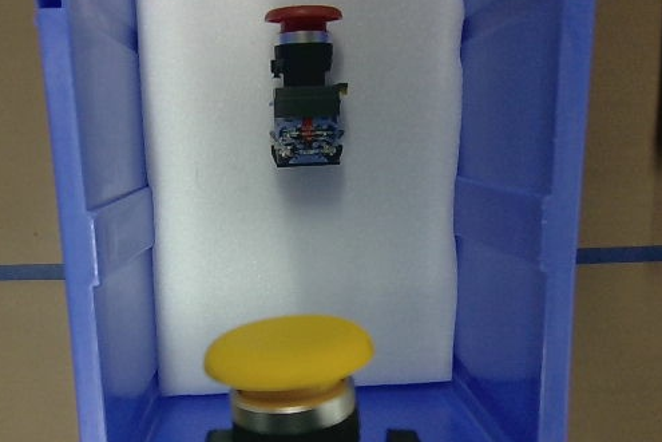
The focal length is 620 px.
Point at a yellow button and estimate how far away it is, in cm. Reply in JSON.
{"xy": [289, 358], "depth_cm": 13.7}
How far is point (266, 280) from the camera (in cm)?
37.9
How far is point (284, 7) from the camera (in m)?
0.352
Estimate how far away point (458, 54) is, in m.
0.356
